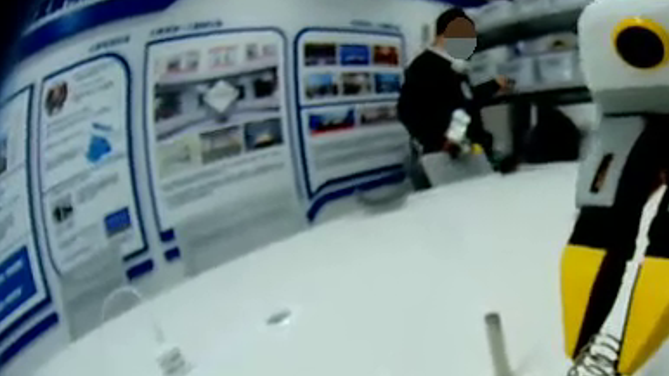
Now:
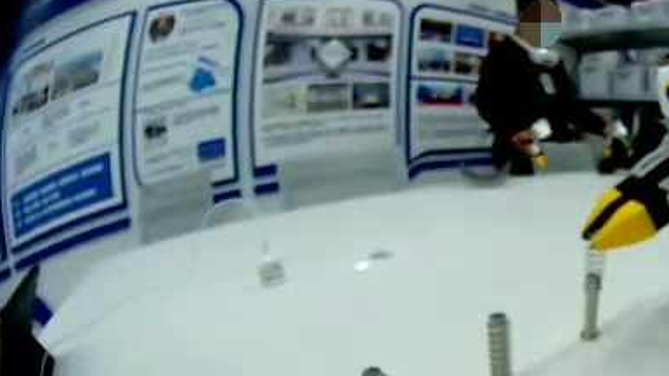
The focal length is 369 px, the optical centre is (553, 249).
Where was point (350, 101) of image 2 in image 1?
[244, 143]
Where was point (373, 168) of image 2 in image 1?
[273, 211]
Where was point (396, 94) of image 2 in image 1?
[288, 127]
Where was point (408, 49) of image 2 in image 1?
[294, 78]
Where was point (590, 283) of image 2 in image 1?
[490, 326]
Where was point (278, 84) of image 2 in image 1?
[171, 138]
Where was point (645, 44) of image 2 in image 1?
[534, 34]
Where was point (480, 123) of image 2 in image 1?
[376, 143]
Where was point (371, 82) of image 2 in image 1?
[262, 119]
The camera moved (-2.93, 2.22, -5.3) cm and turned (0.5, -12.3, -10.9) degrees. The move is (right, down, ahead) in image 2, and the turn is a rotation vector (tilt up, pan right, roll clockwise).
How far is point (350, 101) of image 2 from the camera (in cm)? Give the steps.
Same point in image 1: (244, 143)
Lens distortion: too large to triangulate
Estimated depth ≈ 180.0 cm
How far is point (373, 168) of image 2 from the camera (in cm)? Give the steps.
Same point in image 1: (273, 211)
Lens distortion: too large to triangulate
Estimated depth ≈ 103.9 cm
